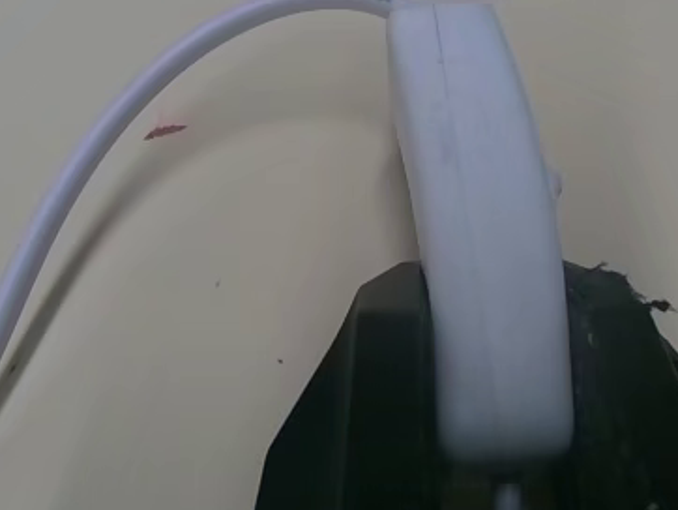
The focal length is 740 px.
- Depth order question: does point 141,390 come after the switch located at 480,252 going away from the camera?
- Yes.
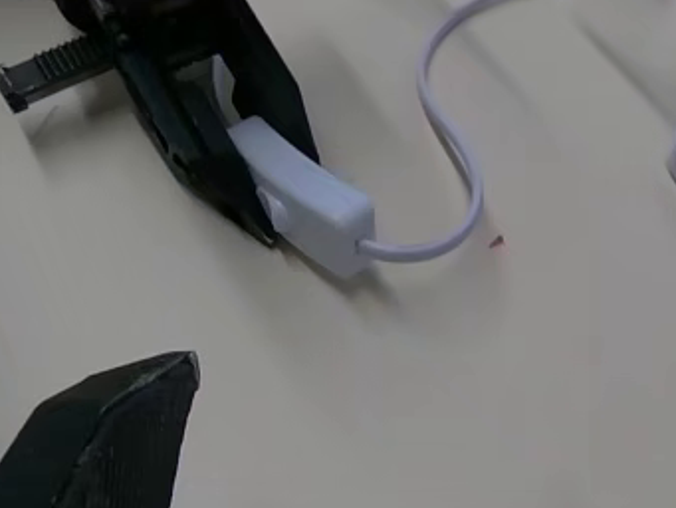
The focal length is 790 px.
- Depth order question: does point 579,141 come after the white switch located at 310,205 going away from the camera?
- Yes.
